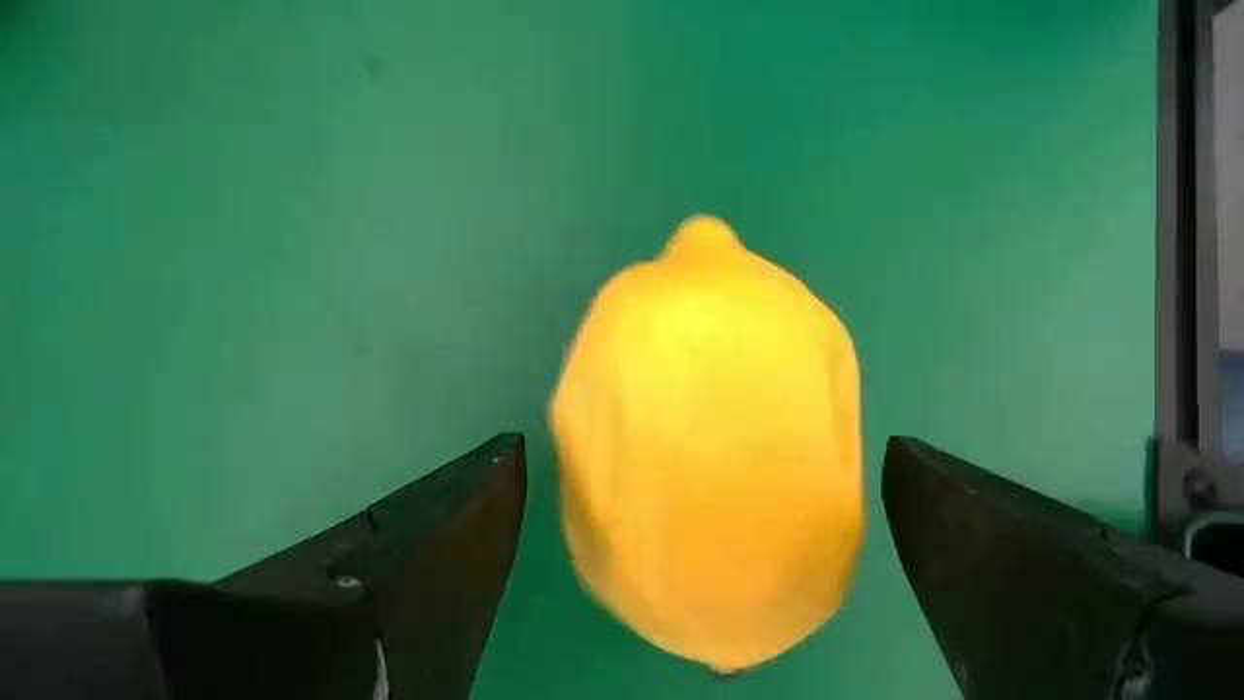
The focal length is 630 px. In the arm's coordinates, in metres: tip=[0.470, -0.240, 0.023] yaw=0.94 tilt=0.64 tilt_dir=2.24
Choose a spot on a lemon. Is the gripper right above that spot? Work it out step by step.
Lemon: pixel (708, 438)
Going straight down, the gripper lands at: (685, 466)
Error right in the picture ≈ -0.002 m
Error up in the picture ≈ 0.002 m
Picture right, in the arm's axes = (cos(yaw), sin(yaw)) = (cos(0.94), sin(0.94)) = (0.590, 0.808)
Picture up, in the arm's axes = (-sin(yaw), cos(yaw)) = (-0.808, 0.590)
Move = error right * picture right + error up * picture up = -0.002 * (0.590, 0.808) + 0.002 * (-0.808, 0.590) = (-0.003, 0.000) m
Goal = tip + move = (0.470, -0.240) + (-0.003, 0.000) = (0.467, -0.240) m
Distance to move = sqrt((-0.003)^2 + 0.000^2) = 0.003 m
Lined up (within 0.02 m)? 0.003 < 0.02, so yes
